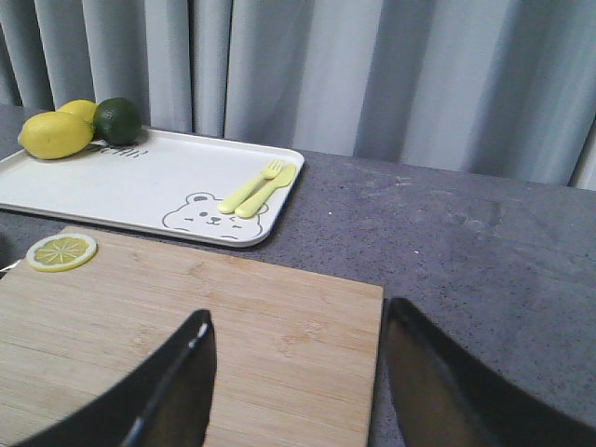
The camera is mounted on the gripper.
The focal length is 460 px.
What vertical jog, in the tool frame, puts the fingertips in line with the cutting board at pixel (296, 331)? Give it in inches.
Down: 5.7 in.
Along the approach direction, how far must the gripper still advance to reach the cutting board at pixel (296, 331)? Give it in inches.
About 8.2 in.
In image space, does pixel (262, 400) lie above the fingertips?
No.
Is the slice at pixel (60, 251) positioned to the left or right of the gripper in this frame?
Left.
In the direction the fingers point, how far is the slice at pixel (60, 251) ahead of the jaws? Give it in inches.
About 11.4 in.
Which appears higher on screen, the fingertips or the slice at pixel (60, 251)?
The slice at pixel (60, 251).
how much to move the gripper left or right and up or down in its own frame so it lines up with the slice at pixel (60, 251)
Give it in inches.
Left: 8.8 in / down: 4.5 in.
